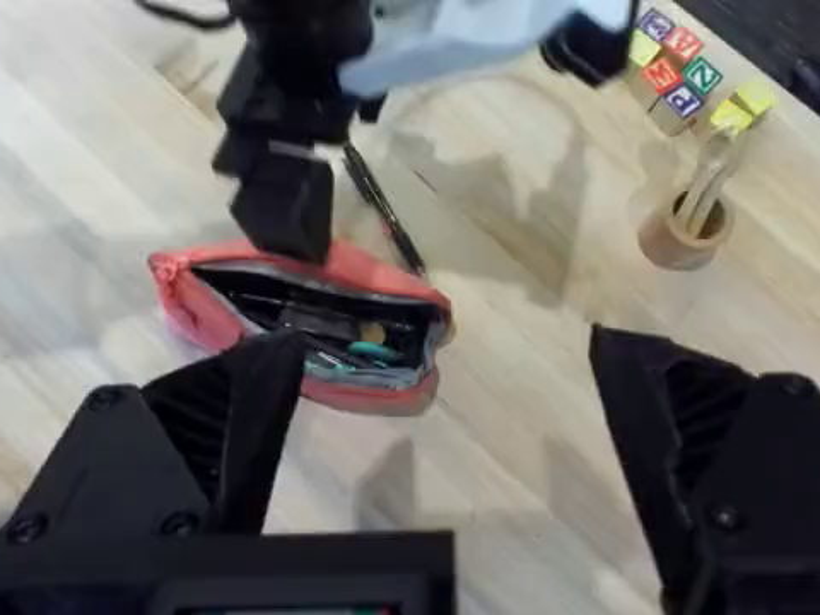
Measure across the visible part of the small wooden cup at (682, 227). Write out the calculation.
Physical span: about 5.7 cm
Edges: (658, 209), (715, 252)
Span in the image = sqrt((715 - 658)^2 + (252 - 209)^2) = 71 px
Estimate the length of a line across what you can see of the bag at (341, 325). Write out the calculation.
Physical span: about 20.1 cm
Edges: (181, 251), (436, 370)
Span in the image = sqrt((436 - 181)^2 + (370 - 251)^2) = 281 px
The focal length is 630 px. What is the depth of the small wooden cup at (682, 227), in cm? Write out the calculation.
Distance from the camera = focal length * physical span / span in the image = 630 * 5.7 / 71 = 50.6 cm
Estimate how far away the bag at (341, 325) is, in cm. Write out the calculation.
Distance from the camera = focal length * physical span / span in the image = 630 * 20.1 / 281 = 45.1 cm
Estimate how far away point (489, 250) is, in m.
0.542
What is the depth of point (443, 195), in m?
0.552
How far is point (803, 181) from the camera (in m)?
0.580
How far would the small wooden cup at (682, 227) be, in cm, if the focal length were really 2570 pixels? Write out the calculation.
Distance from the camera = focal length * physical span / span in the image = 2570 * 5.7 / 71 = 206.3 cm
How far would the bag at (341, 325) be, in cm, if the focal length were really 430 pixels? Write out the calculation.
Distance from the camera = focal length * physical span / span in the image = 430 * 20.1 / 281 = 30.8 cm
